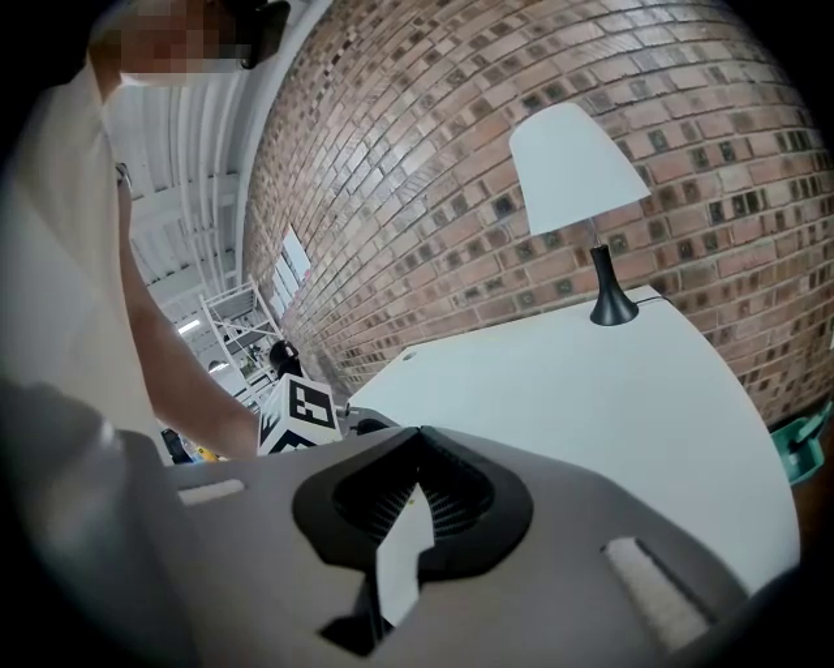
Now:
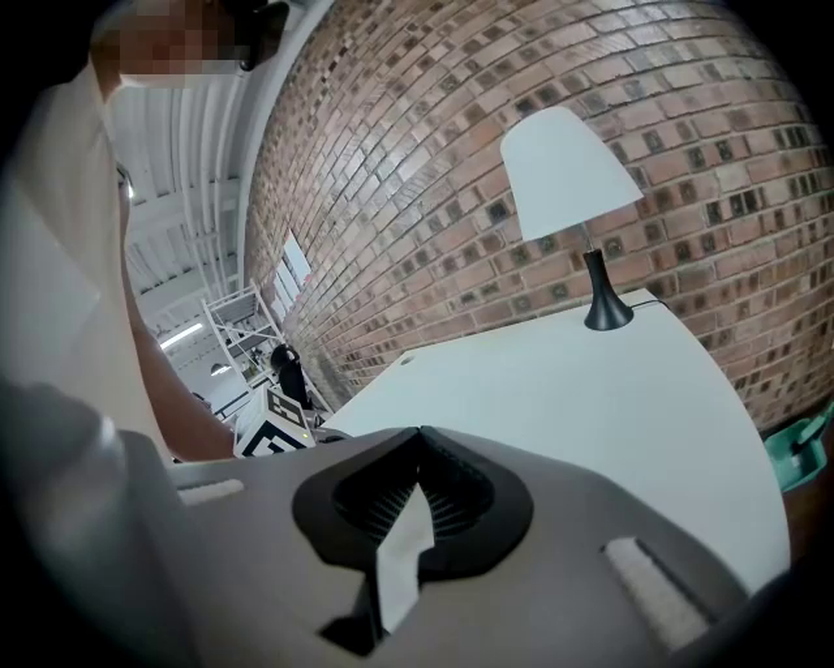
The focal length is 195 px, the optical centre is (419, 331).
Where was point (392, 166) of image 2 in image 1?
[396, 159]
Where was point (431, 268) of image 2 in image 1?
[435, 262]
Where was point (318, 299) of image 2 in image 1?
[318, 295]
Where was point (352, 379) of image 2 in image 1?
[352, 375]
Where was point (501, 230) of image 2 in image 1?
[506, 225]
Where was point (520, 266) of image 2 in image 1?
[525, 262]
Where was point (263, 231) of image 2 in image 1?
[262, 226]
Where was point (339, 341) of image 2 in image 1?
[339, 337]
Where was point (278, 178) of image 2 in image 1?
[278, 172]
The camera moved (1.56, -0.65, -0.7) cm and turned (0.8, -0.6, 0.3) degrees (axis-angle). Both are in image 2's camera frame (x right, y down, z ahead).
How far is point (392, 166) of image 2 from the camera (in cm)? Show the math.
In image 1: (396, 159)
Lens distortion: too large to triangulate
Depth ≈ 48.6 cm
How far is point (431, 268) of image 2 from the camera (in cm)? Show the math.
In image 1: (435, 262)
Lens distortion: small
Corrected for the turn = (435, 262) rotated by (-0.8, 0.6, -0.3) degrees = (437, 265)
Parallax in x = 437 - 431 = 6 px, too small to triangulate
Depth ≈ 58.6 cm
